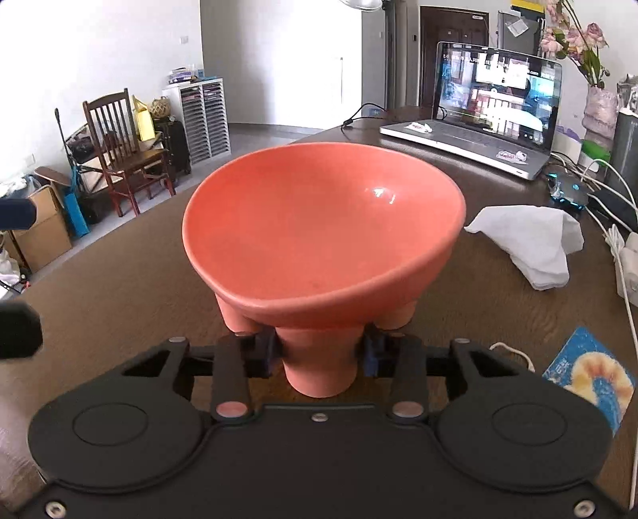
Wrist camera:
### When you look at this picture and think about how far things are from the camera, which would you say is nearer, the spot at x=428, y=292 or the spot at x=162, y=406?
the spot at x=162, y=406

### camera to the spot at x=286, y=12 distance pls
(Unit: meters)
around 2.65 m

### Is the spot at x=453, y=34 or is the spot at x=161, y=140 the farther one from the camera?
the spot at x=453, y=34

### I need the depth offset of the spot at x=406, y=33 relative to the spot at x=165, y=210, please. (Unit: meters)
around 3.11 m

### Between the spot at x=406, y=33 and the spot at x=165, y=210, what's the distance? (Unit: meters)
around 4.69 m

